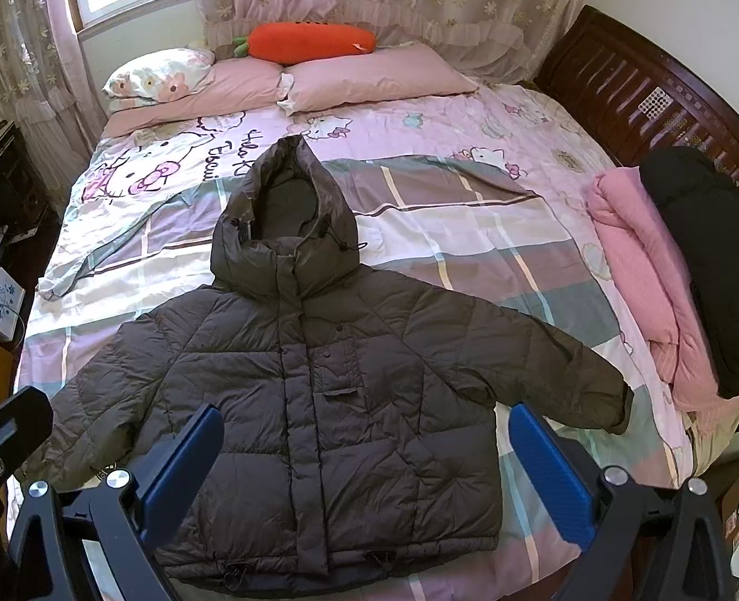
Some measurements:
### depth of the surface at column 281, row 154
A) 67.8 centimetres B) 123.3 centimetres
A) 67.8 centimetres

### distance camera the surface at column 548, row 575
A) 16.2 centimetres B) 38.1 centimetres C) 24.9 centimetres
B) 38.1 centimetres

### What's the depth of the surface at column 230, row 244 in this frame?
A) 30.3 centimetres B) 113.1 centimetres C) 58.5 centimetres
C) 58.5 centimetres

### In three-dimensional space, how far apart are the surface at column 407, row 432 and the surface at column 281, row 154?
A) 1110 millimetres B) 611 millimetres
B) 611 millimetres

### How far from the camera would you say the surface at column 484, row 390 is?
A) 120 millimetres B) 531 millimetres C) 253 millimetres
B) 531 millimetres

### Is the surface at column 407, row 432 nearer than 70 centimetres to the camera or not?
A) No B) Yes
B) Yes

